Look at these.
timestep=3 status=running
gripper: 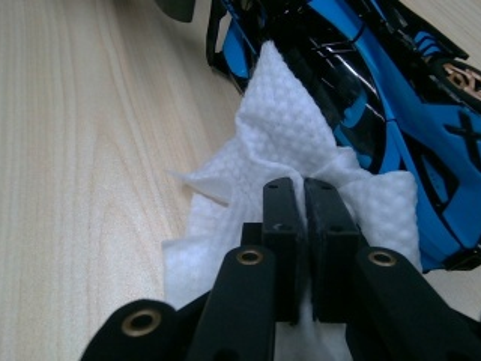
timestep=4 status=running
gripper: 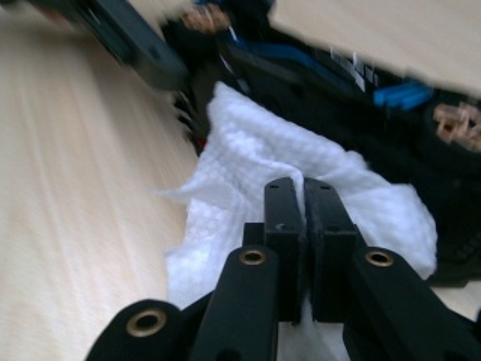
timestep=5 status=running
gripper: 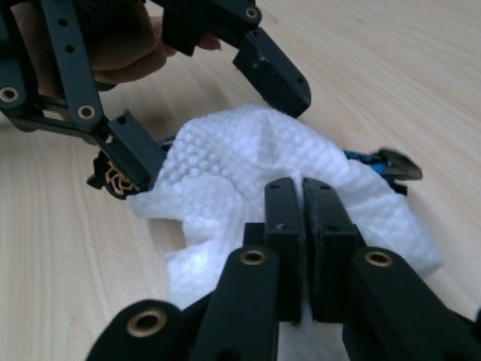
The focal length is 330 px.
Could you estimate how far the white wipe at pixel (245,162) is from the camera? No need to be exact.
Depth: 106 millimeters.
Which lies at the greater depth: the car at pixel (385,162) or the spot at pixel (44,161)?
The spot at pixel (44,161).
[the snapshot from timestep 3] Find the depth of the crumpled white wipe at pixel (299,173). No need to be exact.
The crumpled white wipe at pixel (299,173) sits about 106 millimeters away.
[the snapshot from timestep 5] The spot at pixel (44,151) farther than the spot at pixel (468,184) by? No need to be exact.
My estimate is 89 millimeters.
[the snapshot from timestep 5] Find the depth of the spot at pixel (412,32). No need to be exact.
Around 257 millimeters.
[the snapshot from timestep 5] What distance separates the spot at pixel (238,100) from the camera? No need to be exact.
The spot at pixel (238,100) sits about 246 millimeters away.
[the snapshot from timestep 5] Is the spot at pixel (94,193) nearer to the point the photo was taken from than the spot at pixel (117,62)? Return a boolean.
false
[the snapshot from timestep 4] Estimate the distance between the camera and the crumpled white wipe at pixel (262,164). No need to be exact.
The camera is 97 millimeters from the crumpled white wipe at pixel (262,164).
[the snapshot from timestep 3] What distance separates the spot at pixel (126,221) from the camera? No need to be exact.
I'd estimate 130 millimeters.
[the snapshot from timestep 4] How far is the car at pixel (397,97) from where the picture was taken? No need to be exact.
The camera is 77 millimeters from the car at pixel (397,97).
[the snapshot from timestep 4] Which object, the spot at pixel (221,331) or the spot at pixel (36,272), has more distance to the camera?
The spot at pixel (36,272) sits farther back.
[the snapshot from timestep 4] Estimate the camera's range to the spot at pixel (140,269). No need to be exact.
It's 127 millimeters away.
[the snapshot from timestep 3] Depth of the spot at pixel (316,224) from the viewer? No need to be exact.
I'd estimate 77 millimeters.
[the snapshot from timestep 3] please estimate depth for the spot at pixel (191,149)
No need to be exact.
Its depth is about 148 millimeters.
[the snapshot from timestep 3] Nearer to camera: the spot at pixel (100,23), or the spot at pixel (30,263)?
That would be the spot at pixel (30,263).
